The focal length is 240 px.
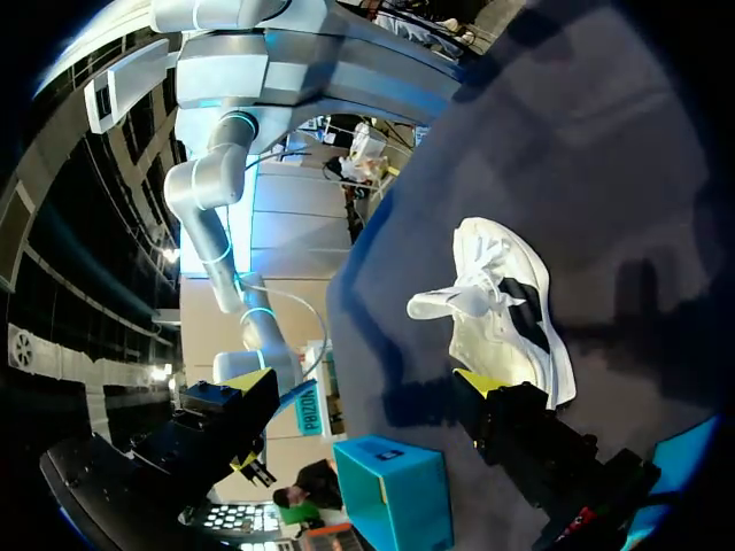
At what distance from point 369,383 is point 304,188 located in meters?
2.56

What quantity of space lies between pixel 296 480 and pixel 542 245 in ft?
7.26

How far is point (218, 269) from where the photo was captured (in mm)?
488

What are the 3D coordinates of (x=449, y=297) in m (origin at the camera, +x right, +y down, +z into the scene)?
(0.071, 0.014, 0.197)

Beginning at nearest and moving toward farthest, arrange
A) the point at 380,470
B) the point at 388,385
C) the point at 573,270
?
the point at 573,270
the point at 380,470
the point at 388,385

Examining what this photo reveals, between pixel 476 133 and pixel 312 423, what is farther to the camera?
pixel 312 423

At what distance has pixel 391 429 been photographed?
577mm

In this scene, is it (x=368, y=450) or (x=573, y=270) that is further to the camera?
(x=368, y=450)

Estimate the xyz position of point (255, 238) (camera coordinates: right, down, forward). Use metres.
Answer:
(-1.092, -0.431, 2.220)

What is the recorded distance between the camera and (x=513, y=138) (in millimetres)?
263

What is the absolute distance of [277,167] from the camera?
8.984ft

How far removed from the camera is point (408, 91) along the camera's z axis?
56.9 centimetres

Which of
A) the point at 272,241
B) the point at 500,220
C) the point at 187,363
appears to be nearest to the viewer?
the point at 500,220

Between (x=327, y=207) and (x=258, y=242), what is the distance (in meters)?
0.95

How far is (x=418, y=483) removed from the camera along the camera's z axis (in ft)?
1.10

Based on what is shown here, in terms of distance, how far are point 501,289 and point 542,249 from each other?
0.304ft

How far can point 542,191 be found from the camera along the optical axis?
238 millimetres

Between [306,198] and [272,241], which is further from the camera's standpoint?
[306,198]

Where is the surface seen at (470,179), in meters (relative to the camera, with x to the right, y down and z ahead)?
(0.177, -0.172, 0.357)

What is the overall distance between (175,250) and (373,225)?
6752mm

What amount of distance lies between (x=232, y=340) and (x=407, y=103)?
7.180 feet

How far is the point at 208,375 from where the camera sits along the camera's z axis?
70.15 inches

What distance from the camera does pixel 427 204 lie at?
467 mm
